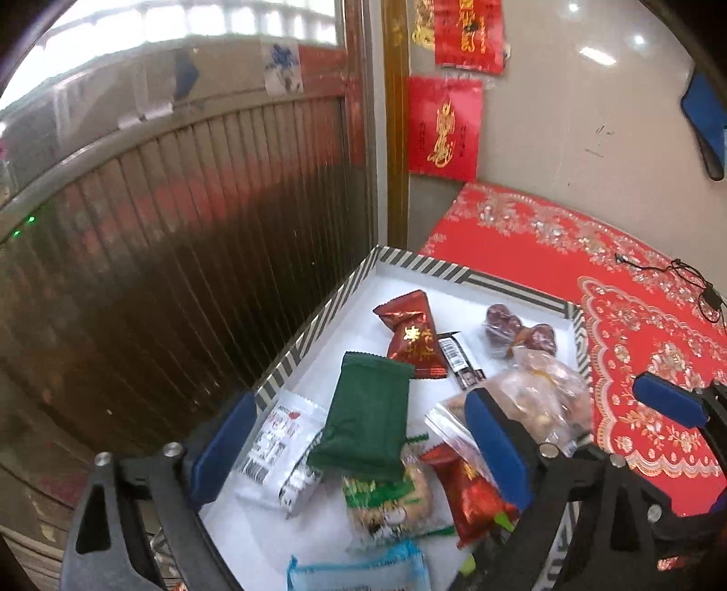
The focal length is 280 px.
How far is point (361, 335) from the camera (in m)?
0.246
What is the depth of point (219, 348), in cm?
34.9
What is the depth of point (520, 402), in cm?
12.5
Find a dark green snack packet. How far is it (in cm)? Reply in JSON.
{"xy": [364, 432], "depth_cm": 15.0}
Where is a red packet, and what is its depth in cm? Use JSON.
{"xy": [445, 109], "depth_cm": 49.7}
